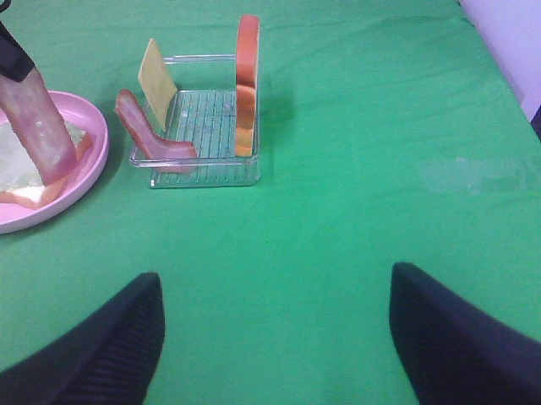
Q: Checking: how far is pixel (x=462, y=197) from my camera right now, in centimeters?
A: 44.9 centimeters from the camera.
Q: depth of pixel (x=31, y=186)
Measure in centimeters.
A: I'd estimate 44.0 centimeters.
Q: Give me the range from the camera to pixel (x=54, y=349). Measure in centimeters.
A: It's roughly 7.9 centimeters from the lens.
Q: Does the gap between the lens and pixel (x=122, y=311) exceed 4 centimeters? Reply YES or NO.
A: YES
